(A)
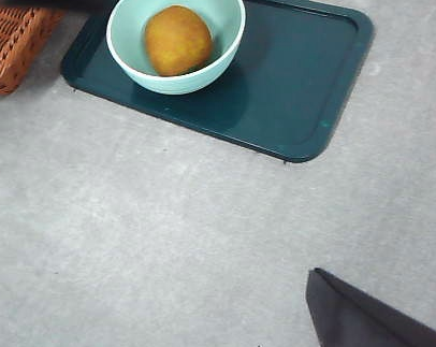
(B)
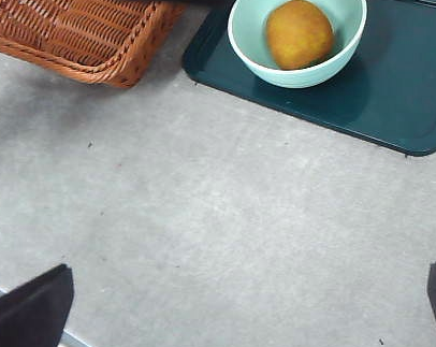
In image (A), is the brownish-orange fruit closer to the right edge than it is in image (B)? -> No.
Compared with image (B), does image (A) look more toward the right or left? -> Right.
